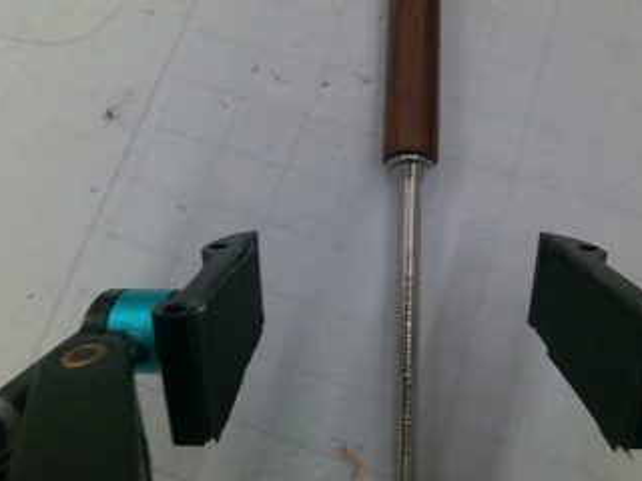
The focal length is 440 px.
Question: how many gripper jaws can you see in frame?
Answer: two

Question: depth of the spot at pixel (x=301, y=159)
Answer: 14.5 cm

Question: Tell me the distance between the camera and the handle at (x=412, y=81).
Answer: 13.0 cm

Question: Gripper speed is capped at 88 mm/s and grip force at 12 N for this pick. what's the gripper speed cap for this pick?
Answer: The gripper speed is capped at 88 mm/s.

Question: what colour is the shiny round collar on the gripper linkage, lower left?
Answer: teal blue

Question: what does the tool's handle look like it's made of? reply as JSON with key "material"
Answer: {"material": "wood"}

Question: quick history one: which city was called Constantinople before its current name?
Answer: Istanbul was formerly called Constantinople.

